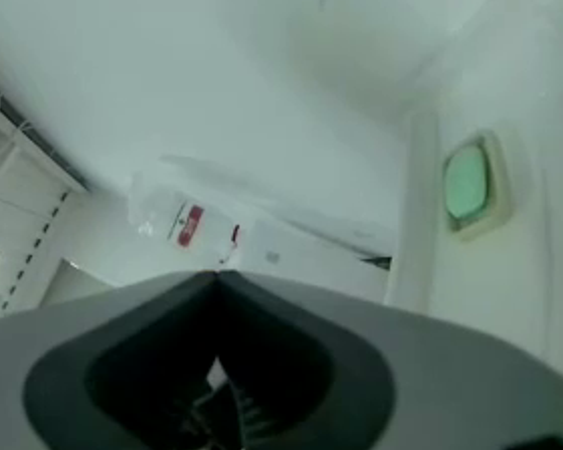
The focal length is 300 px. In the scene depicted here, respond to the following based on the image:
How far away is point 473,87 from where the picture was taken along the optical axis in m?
0.390

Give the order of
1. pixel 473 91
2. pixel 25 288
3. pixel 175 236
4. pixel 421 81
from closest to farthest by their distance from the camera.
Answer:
pixel 473 91
pixel 421 81
pixel 175 236
pixel 25 288

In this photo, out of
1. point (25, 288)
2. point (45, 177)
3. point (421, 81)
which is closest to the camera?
point (421, 81)

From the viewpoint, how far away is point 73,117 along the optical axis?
4.101 ft

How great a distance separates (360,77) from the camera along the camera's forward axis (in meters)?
0.498

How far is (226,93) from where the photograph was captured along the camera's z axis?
66.7 cm

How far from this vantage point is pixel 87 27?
53.4 centimetres

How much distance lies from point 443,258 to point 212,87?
1.918ft

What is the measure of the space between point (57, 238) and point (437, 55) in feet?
13.940

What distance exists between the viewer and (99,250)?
11.155 feet

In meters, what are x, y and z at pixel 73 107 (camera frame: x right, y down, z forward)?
(-0.949, -0.489, 1.102)

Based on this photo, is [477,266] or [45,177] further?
[45,177]

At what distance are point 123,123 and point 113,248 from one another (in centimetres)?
280.2

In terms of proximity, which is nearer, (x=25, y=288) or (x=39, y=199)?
(x=39, y=199)

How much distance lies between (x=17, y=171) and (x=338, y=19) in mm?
2988

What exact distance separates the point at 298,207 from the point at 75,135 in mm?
1432

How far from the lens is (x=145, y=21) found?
0.480 meters

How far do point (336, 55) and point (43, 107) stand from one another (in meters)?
1.684

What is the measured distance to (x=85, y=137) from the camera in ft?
4.962

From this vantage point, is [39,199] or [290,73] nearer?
[290,73]

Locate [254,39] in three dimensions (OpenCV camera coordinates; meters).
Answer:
(-0.038, -0.325, 0.469)

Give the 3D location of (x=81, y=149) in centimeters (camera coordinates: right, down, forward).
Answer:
(-147.6, -48.3, 189.7)

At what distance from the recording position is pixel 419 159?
468 mm
